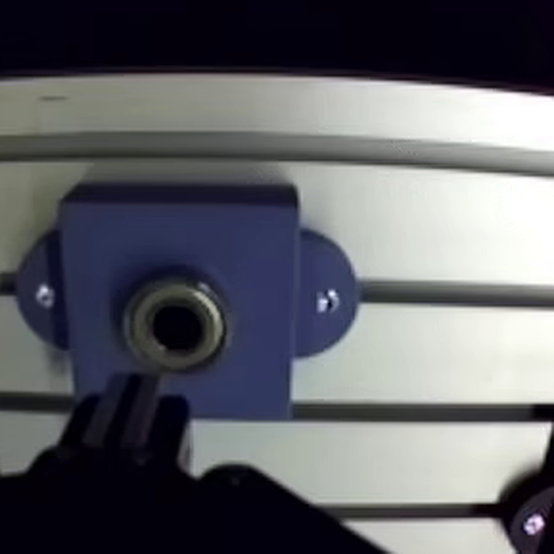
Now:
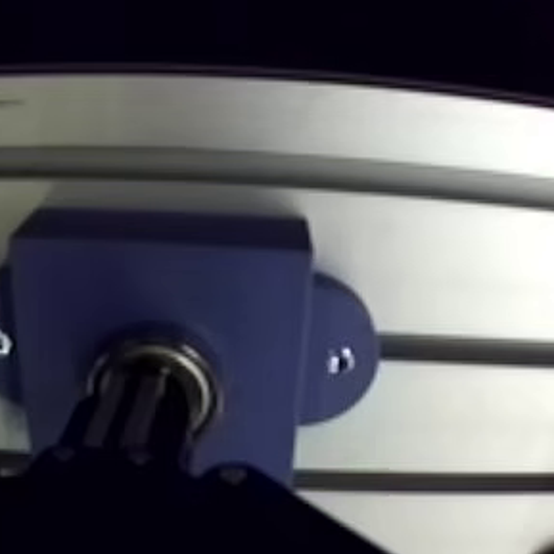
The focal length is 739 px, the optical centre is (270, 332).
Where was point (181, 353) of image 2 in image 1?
[198, 290]
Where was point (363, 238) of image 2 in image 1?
[344, 201]
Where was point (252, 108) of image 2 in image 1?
[251, 98]
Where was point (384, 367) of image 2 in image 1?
[364, 308]
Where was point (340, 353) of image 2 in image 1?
[327, 295]
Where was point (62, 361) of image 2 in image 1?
[101, 305]
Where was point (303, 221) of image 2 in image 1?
[293, 188]
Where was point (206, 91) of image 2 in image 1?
[213, 85]
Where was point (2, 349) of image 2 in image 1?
[49, 301]
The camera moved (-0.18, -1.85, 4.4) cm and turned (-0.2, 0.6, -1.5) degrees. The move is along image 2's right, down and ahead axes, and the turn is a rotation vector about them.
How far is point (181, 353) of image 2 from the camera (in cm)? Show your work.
In image 1: (198, 290)
Lens distortion: small
Without the rotation = (198, 290) rotated by (0.2, -0.6, 1.5) degrees = (191, 285)
Shift in y = 285 − 353 = -68 px
Pixels from centre = 285 − 332 = -47 px
Depth = (focal length × move down − pixels from centre × move ahead) ÷ shift = (739 × (-1.85) − (-47) × 4.4) ÷ (-68) = (-1367.15 − (-206.8)) ÷ (-68) = -1160.35 ÷ (-68) = 17.1 cm
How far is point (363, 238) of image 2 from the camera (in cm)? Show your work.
In image 1: (344, 201)
Lens distortion: small
Without the rotation = (344, 201) rotated by (0.2, -0.6, 1.5) degrees = (340, 200)
Shift in y = 200 − 238 = -38 px
Pixels from centre = 200 − 332 = -132 px
Depth = (focal length × move down − pixels from centre × move ahead) ÷ shift = (739 × (-1.85) − (-132) × 4.4) ÷ (-38) = (-1367.15 − (-580.8)) ÷ (-38) = -786.35 ÷ (-38) = 20.7 cm
